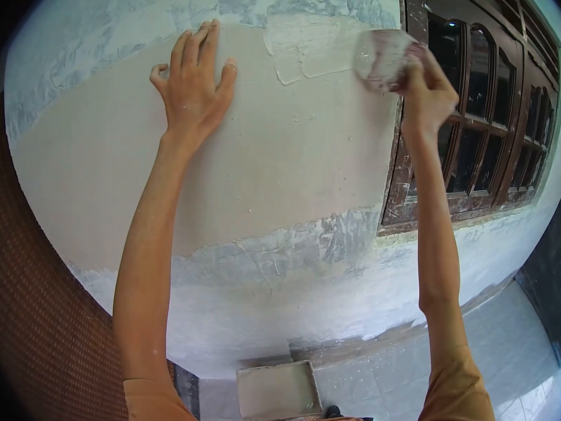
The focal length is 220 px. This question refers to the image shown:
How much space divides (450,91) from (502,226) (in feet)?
2.574

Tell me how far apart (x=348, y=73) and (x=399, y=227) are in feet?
1.270

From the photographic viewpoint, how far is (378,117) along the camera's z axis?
296mm

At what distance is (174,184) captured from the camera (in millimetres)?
206

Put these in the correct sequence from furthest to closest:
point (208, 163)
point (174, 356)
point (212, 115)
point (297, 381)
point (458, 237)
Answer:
point (174, 356), point (297, 381), point (458, 237), point (208, 163), point (212, 115)

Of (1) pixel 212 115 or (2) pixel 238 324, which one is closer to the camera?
(1) pixel 212 115

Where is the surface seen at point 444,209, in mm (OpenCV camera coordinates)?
(206, -2, 216)

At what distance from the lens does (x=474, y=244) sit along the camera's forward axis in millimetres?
536

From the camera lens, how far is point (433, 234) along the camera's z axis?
23.1cm

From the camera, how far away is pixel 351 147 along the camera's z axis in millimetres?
324

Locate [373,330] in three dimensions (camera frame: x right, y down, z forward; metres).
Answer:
(0.414, 0.545, 0.810)

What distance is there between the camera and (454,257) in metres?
0.217

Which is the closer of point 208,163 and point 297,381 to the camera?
point 208,163

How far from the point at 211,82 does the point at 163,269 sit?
0.708 feet

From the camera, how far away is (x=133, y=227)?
185mm

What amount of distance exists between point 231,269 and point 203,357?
732mm

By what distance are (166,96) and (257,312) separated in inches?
22.86

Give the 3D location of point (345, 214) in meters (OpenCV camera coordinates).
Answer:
(0.123, 0.008, 0.402)

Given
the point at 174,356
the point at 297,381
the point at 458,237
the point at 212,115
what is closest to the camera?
the point at 212,115

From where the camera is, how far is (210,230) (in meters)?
0.393

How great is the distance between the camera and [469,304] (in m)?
0.998

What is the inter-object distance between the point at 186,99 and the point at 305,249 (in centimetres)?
35.1

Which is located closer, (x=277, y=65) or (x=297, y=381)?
(x=277, y=65)
